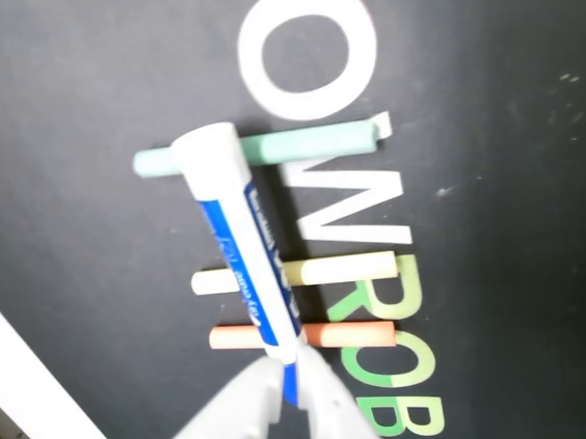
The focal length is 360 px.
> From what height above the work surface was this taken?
4.4in
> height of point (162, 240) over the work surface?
0.0in
